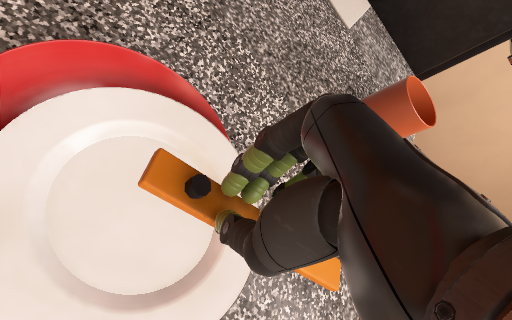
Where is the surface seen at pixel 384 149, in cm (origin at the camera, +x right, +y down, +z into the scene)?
(4.1, -0.3, 9.6)

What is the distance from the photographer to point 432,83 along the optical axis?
1698 millimetres

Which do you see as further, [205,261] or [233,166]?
[205,261]

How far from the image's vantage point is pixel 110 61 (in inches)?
13.04

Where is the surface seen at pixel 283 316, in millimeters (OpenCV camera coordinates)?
(39, 220, 428)

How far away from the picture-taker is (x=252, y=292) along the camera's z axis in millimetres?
409

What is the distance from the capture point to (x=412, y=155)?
9.5cm

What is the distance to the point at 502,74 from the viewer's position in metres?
1.511

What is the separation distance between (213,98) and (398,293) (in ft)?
1.398

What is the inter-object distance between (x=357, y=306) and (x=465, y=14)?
1116 millimetres

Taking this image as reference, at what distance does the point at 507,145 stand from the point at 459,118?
0.947ft

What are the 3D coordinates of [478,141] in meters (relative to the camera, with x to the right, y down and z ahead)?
(1.286, -0.107, 1.760)

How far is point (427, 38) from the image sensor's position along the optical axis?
0.988 metres

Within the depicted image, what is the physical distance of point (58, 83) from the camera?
0.313 meters

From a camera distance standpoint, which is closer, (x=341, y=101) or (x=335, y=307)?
(x=341, y=101)

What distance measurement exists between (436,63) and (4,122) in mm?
1153

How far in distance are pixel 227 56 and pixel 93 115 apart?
0.270 metres

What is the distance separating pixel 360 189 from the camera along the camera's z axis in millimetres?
87

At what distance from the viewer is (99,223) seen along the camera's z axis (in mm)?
275

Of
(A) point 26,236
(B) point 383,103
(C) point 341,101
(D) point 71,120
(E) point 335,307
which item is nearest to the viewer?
(C) point 341,101

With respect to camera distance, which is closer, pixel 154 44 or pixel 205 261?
pixel 205 261

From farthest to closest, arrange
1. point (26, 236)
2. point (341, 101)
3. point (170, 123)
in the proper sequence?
point (170, 123)
point (26, 236)
point (341, 101)

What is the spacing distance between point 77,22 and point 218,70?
0.647 ft
